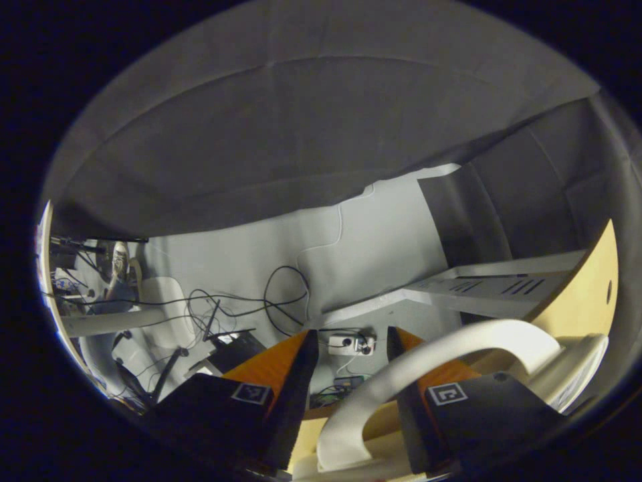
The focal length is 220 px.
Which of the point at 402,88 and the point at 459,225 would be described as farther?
the point at 459,225

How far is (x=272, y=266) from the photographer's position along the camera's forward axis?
1006 mm

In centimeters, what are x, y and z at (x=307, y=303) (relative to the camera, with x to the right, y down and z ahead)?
(-7.1, 33.7, 98.1)

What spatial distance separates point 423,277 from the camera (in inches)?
42.10

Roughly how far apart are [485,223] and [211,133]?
4.405 feet

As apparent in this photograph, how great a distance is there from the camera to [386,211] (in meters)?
1.124

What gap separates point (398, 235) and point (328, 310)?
0.583 metres

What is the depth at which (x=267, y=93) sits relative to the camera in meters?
0.303

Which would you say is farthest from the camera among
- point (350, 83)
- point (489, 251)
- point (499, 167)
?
point (489, 251)

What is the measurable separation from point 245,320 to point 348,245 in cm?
66.5

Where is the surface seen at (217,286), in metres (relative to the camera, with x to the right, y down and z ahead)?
(-0.520, 0.245, 0.949)

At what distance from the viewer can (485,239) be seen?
98.2cm

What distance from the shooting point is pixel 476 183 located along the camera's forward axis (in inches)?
37.75

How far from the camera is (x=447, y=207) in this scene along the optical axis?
1.112 m

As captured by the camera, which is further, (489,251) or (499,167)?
(489,251)

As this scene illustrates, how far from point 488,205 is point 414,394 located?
1281 mm

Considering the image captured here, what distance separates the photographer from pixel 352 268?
1.045m
